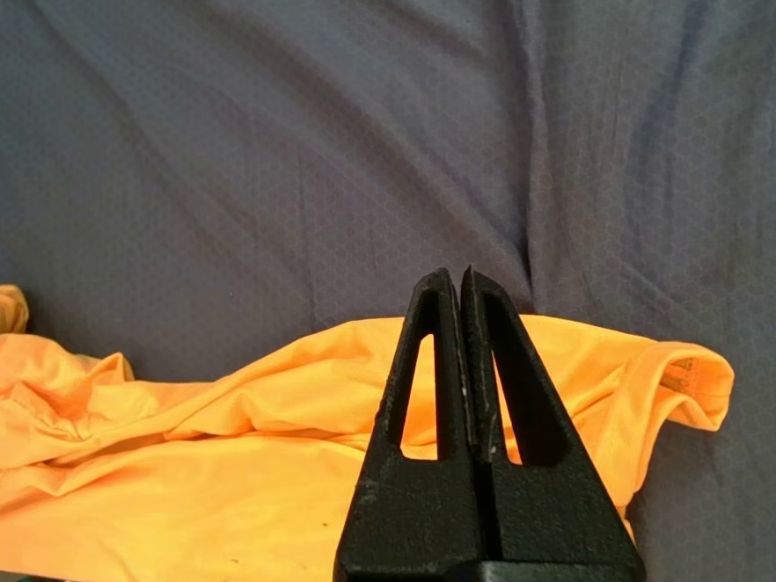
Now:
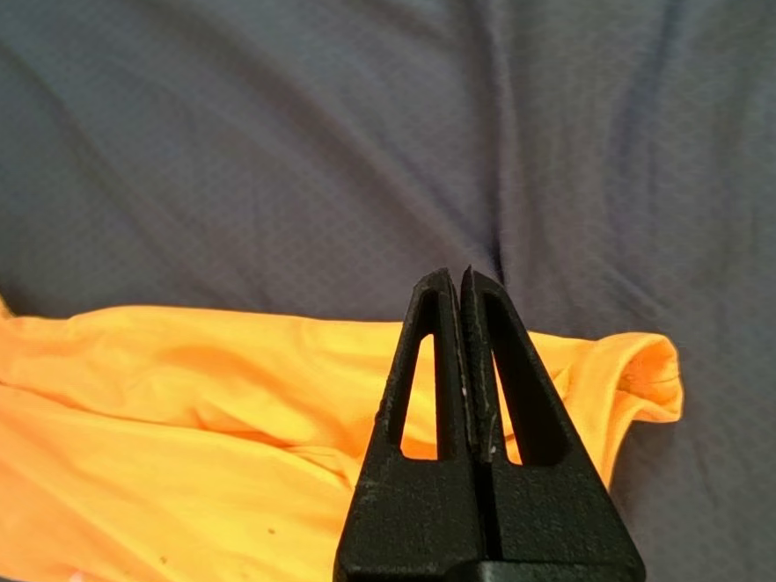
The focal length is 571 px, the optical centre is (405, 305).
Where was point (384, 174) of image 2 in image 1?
[422, 176]
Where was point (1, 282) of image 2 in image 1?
[55, 267]
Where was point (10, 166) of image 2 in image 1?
[72, 159]
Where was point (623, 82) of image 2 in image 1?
[643, 100]
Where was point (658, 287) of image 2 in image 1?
[671, 284]
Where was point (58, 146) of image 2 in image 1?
[119, 142]
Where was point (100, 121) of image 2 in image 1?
[160, 121]
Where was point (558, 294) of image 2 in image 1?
[580, 287]
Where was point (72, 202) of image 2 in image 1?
[129, 194]
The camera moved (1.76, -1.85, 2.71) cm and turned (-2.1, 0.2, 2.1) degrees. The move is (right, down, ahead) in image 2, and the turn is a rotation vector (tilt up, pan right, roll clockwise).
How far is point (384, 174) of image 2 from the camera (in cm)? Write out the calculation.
Same point in image 1: (422, 176)
Lens distortion: small
Corrected for the turn = (422, 176) rotated by (2.1, -0.2, -2.1) degrees = (415, 153)
Disparity in x = 415 - 384 = 31 px
Pixels from centre = 415 - 405 = 10 px
Depth = (focal length * move right - pixels from centre * move ahead) / disparity = (571 * 1.76 - 10 * 2.71) / 31 = (1004.96 - 27.1) / 31 = 977.86 / 31 = 31.5 cm
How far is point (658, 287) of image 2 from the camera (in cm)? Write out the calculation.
Same point in image 1: (671, 284)
Lens distortion: small
Corrected for the turn = (671, 284) rotated by (2.1, -0.2, -2.1) degrees = (668, 253)
Disparity in y = 253 - 287 = -34 px
Pixels from centre = 253 - 305 = -52 px
Depth = (focal length * move down - pixels from centre * move ahead) / disparity = (571 * (-1.85) - (-52) * 2.71) / (-34) = (-1056.35 - (-140.92)) / (-34) = -915.43 / (-34) = 26.9 cm
